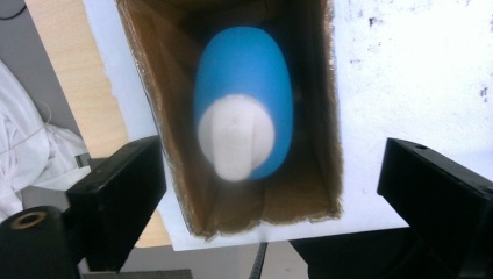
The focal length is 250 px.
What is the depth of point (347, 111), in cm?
28.9
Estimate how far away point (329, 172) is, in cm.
15.3
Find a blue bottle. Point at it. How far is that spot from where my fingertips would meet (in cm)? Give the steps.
Where the fingertips would meet: pixel (268, 156), depth: about 11.4 cm
Blue bottle: pixel (244, 101), depth: about 11.4 cm
Ahead = object depth - fingertip depth = 11.4 - 11.4 = 0.0 cm
Right of the fingertips: about -1.0 cm
Down from the fingertips: about -2.5 cm
Total distance = sqrt(ahead^2 + right^2 + down^2) = sqrt(0.0^2 + (-1.0)^2 + (-2.5)^2) = 2.7 cm
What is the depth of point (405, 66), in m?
0.269
